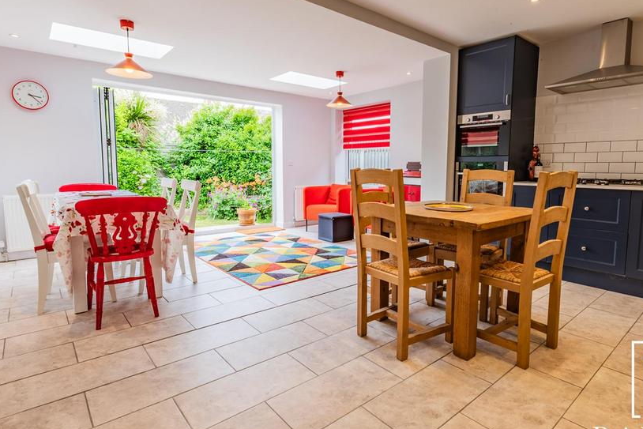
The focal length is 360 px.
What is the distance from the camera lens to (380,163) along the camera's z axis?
6.56 meters

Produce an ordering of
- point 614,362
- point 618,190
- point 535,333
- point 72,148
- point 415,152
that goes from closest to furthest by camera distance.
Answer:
point 614,362
point 535,333
point 618,190
point 72,148
point 415,152

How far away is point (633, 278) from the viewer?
2965 mm

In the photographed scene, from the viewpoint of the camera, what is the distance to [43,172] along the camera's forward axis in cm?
467

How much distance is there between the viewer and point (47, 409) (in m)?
1.76

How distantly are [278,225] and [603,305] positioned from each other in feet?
17.4

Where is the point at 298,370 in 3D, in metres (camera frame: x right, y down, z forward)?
(-0.11, 0.83, 1.98)

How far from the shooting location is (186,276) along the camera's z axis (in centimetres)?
374

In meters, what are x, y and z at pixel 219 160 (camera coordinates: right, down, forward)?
(-2.07, -1.12, 7.60)

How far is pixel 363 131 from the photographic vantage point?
683cm

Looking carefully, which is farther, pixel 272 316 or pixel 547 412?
pixel 272 316

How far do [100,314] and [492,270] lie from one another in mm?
2515

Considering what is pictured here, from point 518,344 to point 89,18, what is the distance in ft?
14.4

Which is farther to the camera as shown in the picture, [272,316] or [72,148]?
[72,148]

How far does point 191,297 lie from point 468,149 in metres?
3.43

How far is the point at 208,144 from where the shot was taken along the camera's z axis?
24.5ft

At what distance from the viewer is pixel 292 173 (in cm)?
693

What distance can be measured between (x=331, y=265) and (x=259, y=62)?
9.18 feet

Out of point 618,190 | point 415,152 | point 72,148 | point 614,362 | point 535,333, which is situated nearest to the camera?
point 614,362

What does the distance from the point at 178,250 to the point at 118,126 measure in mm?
4461

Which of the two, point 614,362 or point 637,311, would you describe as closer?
point 614,362

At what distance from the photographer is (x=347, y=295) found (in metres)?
3.09

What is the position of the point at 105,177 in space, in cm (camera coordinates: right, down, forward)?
(-294, -52, 519)
